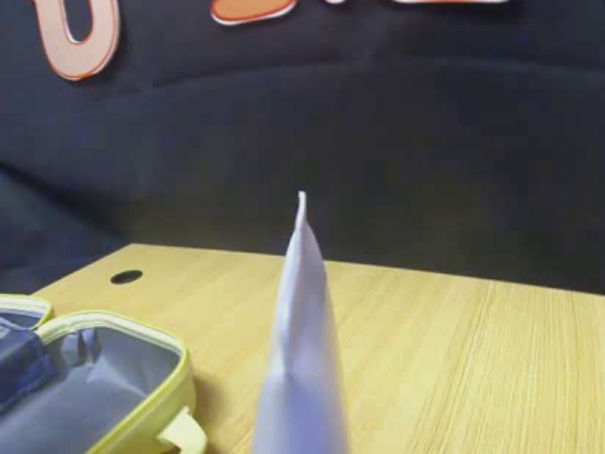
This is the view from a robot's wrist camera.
**Question:** If I'm looking through this camera, how far away is the spot at pixel <38, 318>?
**Answer:** Approximately 47.6 centimetres.

**Question:** Distance, the spot at pixel <307, 322> to the spot at pixel <49, 313>?
**Answer:** About 44.4 centimetres.

**Question:** Does the spot at pixel <560, 216> or the spot at pixel <146, 60> sit farther from the camera?
**Answer:** The spot at pixel <146, 60>.

**Question:** Straight-line distance, the spot at pixel <25, 109> to the spot at pixel <53, 332>?
**Answer:** Around 62.8 centimetres, point to point.

**Question:** How far apart are the spot at pixel <146, 60> and the spot at pixel <38, 318> in real space, point to point?
**Answer:** About 43.1 centimetres.

**Question:** Hey, which is nearer the camera, the spot at pixel <49, 313> or the spot at pixel <307, 322>?
**Answer:** I'd say the spot at pixel <307, 322>.

**Question:** For this image, determine the depth of the spot at pixel <53, 332>.
**Answer:** The camera is 42.2 centimetres from the spot at pixel <53, 332>.

